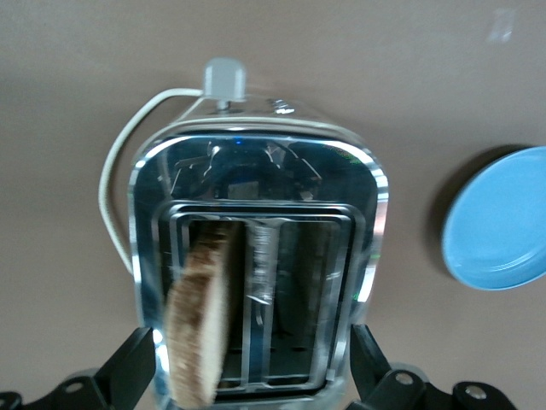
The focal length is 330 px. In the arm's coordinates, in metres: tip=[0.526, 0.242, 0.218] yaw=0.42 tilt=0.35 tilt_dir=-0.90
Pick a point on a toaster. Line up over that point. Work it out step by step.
Toaster: at (258, 162)
Spot straight below the gripper: (251, 276)
Error right in the image ≈ 0.007 m
Error up in the image ≈ 0.075 m
Image right, in the arm's axes = (cos(yaw), sin(yaw)) = (cos(0.42), sin(0.42)) = (0.913, 0.408)
Image up, in the arm's axes = (-sin(yaw), cos(yaw)) = (-0.408, 0.913)
Move = error right · image right + error up · image up = 0.007 · (0.913, 0.408) + 0.075 · (-0.408, 0.913) = (-0.024, 0.071) m
Goal = tip + move = (0.526, 0.242) + (-0.024, 0.071) = (0.502, 0.313) m
Distance to move = √((-0.024)² + 0.071²) = 0.075 m
Already lined up (within 0.02 m)? 0.075 ≥ 0.02, so no
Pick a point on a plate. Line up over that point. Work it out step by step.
Plate: at (493, 235)
Spot straight below the gripper: (251, 276)
Error right in the image ≈ 0.317 m
Error up in the image ≈ -0.091 m, ignoring height (the point only appears above the landing spot because of the viewpoint)
Image right, in the arm's axes = (cos(yaw), sin(yaw)) = (cos(0.42), sin(0.42)) = (0.913, 0.408)
Image up, in the arm's axes = (-sin(yaw), cos(yaw)) = (-0.408, 0.913)
Move = error right · image right + error up · image up = 0.317 · (0.913, 0.408) + (-0.091) · (-0.408, 0.913) = (0.327, 0.046) m
Goal = tip + move = (0.526, 0.242) + (0.327, 0.046) = (0.853, 0.288) m
Distance to move = √(0.327² + 0.046²) = 0.330 m
Already lined up (within 0.02 m)? 0.330 ≥ 0.02, so no
